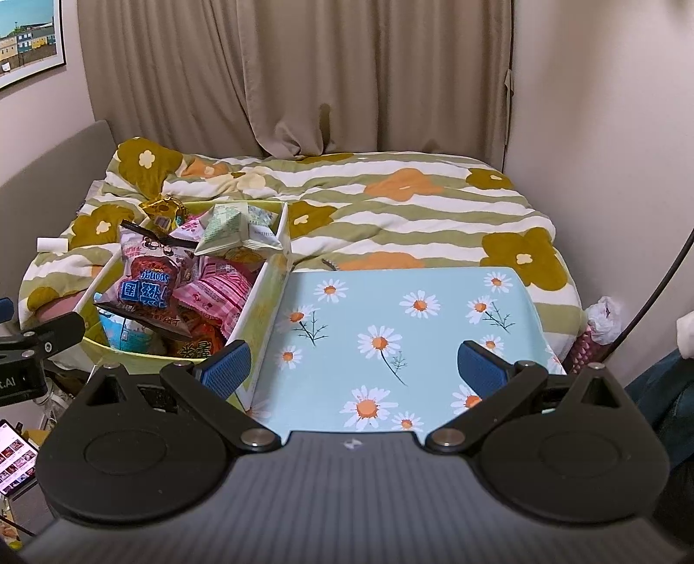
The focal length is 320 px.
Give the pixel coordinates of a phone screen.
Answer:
(15, 455)

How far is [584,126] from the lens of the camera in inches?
31.39

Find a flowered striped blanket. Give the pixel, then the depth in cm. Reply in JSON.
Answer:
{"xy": [390, 208], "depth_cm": 101.6}

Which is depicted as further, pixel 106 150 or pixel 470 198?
pixel 106 150

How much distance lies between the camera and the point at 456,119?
1.38 metres

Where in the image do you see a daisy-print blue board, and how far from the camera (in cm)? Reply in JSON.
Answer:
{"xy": [390, 313], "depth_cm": 44.0}

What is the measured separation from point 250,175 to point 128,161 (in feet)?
1.79

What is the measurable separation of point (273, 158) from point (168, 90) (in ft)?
2.23

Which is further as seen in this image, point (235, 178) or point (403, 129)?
point (403, 129)

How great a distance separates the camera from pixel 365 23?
1.11 meters

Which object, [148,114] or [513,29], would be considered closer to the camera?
[513,29]

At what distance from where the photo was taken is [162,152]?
110.3cm

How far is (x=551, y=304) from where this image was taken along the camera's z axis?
67.4cm

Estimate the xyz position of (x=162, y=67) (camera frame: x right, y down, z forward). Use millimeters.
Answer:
(-911, -978, 1141)

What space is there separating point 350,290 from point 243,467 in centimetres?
43.1

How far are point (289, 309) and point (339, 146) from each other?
1181 millimetres

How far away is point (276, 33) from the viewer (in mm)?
1089

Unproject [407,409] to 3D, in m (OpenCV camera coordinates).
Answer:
(0.062, 0.154, 0.328)

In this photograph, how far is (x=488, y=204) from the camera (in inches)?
40.40

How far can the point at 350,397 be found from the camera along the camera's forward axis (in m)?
0.34

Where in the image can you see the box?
(264, 303)
